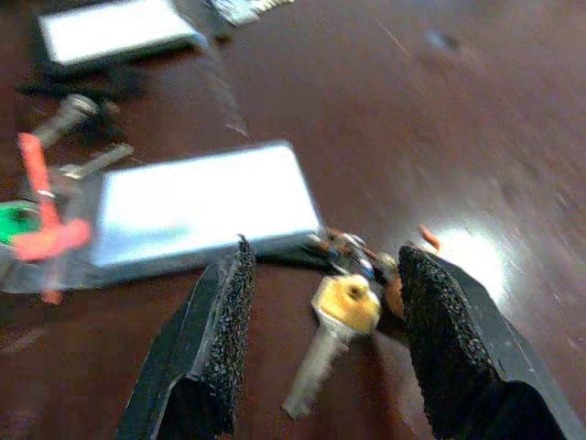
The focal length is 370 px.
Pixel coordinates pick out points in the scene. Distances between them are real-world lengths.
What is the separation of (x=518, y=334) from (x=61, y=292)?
0.453 ft

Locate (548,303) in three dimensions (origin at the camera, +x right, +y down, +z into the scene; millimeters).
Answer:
(88, 29, 128)

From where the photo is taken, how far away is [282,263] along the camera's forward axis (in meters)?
0.140

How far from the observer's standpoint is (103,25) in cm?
21.3

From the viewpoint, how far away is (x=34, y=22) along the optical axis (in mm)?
220

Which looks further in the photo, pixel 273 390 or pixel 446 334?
pixel 273 390

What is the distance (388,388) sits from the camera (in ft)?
0.373

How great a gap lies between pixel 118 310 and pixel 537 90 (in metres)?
0.217

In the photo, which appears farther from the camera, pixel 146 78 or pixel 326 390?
pixel 146 78

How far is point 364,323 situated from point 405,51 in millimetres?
157

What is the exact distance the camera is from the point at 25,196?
0.499 ft

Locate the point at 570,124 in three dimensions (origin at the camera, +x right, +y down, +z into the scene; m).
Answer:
(0.131, -0.045, 0.176)

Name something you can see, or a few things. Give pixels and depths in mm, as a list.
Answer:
- white card holder (206, 206): 146 mm
- brass key (341, 317): 124 mm

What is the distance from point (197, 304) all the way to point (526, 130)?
171 mm

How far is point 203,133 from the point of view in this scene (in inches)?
6.76

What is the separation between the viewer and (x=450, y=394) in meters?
0.075

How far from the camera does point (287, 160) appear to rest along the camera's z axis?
161mm

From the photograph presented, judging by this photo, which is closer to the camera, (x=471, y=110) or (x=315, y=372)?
(x=315, y=372)
